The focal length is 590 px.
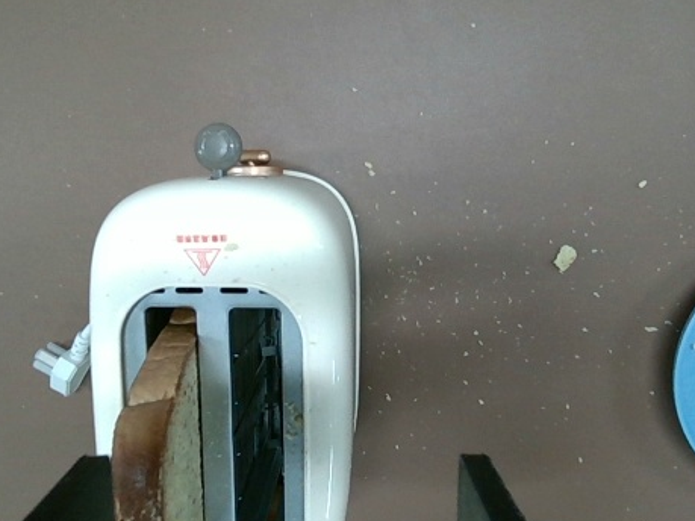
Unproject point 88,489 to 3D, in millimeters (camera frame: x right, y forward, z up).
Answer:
(-60, 134, -53)

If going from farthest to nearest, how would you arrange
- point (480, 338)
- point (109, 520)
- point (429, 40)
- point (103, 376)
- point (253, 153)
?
point (480, 338) → point (429, 40) → point (253, 153) → point (103, 376) → point (109, 520)

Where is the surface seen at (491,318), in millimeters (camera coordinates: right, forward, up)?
(107, 443, -43)

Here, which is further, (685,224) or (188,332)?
(685,224)

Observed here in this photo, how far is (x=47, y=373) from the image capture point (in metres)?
0.44

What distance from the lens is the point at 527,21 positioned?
41.0 centimetres

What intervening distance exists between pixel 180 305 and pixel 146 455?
0.270 feet

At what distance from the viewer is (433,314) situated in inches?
17.47

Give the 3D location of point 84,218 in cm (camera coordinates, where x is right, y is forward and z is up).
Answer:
(-20.1, 43.8, 3.2)

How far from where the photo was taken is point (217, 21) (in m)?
0.41

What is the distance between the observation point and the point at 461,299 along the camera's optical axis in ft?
1.45

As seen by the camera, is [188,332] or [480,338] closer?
[188,332]

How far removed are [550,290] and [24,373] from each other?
0.41 m

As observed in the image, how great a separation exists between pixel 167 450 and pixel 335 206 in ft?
0.64

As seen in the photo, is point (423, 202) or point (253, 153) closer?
point (253, 153)

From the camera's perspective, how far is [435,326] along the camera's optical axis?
44.5 cm

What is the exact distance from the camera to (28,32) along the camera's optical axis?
41.7 cm

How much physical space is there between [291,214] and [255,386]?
108 mm

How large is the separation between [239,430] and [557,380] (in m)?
0.26

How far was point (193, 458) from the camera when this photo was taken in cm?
27.7

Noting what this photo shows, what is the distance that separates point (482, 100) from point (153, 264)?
264mm

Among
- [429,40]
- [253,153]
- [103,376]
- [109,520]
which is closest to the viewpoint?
[109,520]

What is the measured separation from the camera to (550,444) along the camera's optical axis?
45.7 cm
